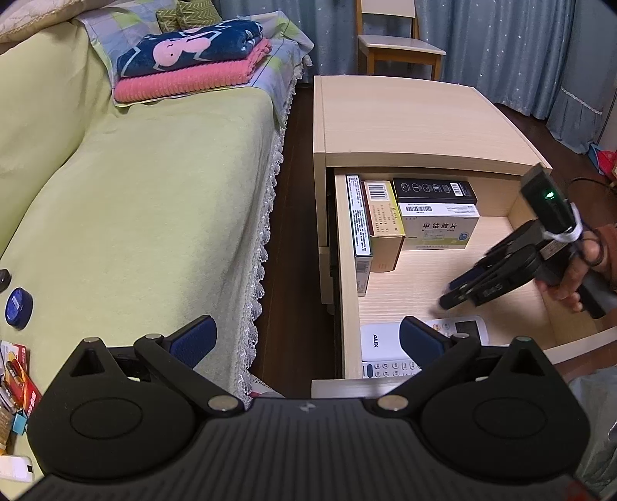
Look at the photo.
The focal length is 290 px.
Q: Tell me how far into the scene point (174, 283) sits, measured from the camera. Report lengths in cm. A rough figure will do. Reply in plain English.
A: About 33 centimetres.
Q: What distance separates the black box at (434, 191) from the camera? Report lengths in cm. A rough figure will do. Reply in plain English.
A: The depth is 37 centimetres.
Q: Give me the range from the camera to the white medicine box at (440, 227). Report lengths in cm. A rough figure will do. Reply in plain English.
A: Its depth is about 37 centimetres.
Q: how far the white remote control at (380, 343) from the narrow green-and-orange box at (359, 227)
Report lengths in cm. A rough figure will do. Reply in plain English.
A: Roughly 13 centimetres.
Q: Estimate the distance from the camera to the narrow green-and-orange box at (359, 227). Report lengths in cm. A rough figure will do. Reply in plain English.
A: About 33 centimetres.
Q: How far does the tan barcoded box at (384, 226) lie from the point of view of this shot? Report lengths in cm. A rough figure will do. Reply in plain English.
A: It's about 34 centimetres away.
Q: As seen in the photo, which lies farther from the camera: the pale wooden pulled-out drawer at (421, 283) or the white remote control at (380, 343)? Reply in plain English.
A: The pale wooden pulled-out drawer, I'd say.
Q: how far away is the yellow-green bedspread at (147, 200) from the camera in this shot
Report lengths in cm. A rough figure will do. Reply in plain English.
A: That's 42 centimetres.
